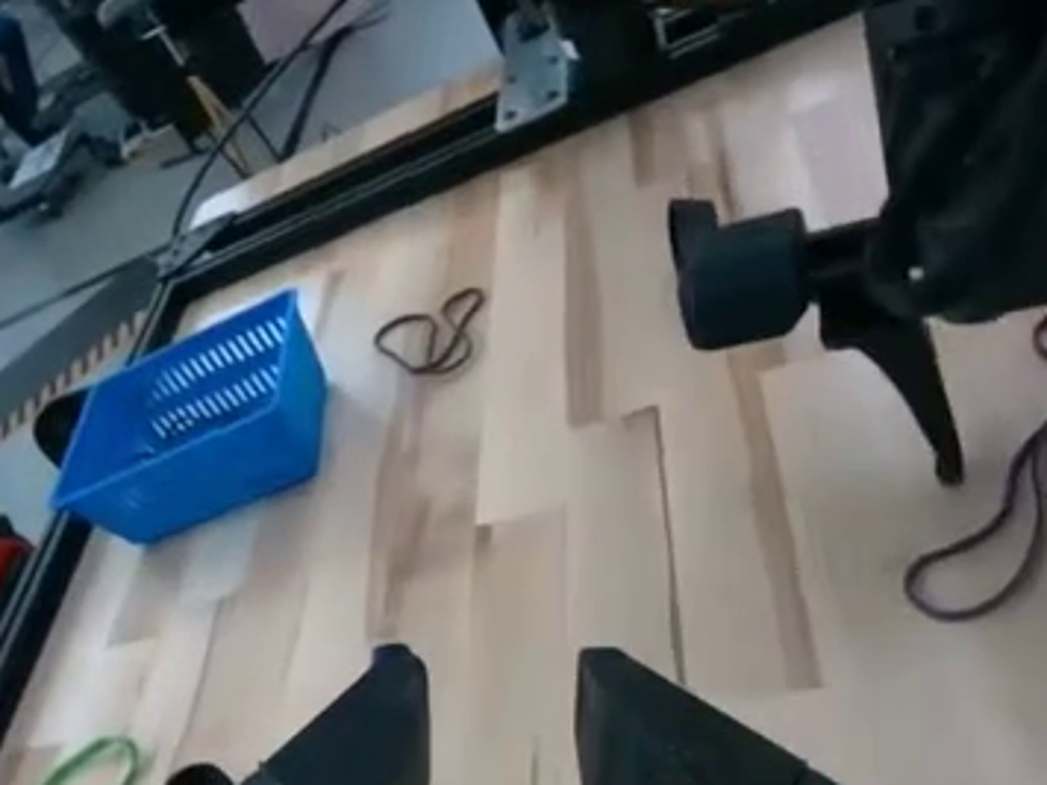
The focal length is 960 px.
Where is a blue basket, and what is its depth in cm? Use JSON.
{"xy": [242, 374], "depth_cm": 58.0}
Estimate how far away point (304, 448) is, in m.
0.504
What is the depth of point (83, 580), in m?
0.563
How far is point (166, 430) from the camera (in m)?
0.608
